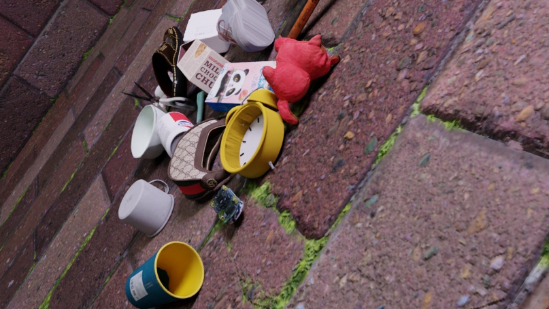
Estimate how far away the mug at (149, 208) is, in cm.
113.6
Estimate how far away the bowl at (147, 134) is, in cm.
132.4
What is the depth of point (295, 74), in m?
0.878
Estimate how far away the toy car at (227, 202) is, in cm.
91.3
